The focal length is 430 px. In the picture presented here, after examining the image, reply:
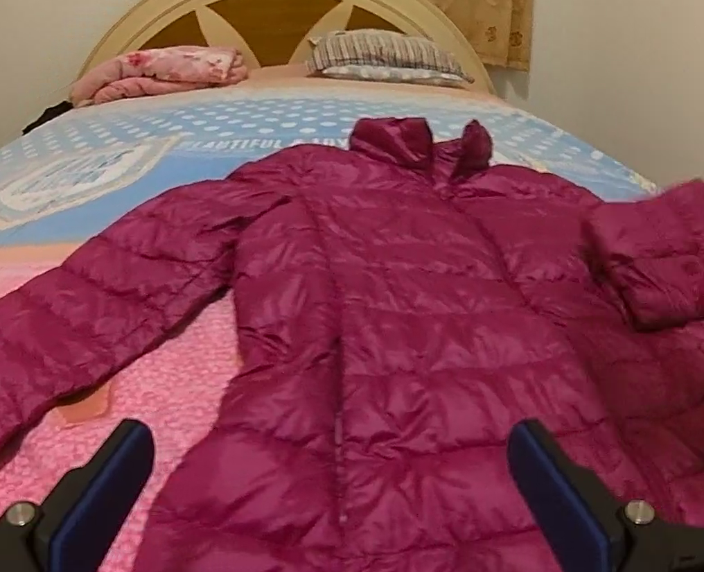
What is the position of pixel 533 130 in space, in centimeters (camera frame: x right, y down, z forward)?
(44.2, -37.9, 92.0)

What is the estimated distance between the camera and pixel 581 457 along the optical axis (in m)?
0.170

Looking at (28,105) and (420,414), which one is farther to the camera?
(28,105)

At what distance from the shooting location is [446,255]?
1.038 ft

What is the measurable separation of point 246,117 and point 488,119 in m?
0.570

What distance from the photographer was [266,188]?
0.392m

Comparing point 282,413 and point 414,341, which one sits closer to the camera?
point 282,413

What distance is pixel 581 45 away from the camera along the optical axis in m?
1.625

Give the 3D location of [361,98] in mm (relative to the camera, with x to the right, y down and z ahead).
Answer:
(29, -493, 1044)

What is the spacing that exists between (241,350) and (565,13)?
2168 millimetres

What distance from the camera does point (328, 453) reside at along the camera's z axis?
0.178 m

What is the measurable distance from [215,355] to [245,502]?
120 mm

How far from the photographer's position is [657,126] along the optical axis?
134.8 cm

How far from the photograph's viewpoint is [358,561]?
14.0cm

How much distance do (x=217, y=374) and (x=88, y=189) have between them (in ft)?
1.298

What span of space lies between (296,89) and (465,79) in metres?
0.670

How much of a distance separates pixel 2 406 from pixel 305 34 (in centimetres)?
174.6

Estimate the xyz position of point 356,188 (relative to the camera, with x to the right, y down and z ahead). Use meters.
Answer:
(0.005, -0.098, 0.419)

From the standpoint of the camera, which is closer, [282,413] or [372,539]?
[372,539]

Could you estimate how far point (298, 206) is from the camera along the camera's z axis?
357 millimetres

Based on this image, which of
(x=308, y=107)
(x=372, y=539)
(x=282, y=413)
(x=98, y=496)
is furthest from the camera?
(x=308, y=107)

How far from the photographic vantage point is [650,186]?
2.235 ft

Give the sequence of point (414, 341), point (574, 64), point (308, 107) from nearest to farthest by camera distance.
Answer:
point (414, 341) → point (308, 107) → point (574, 64)
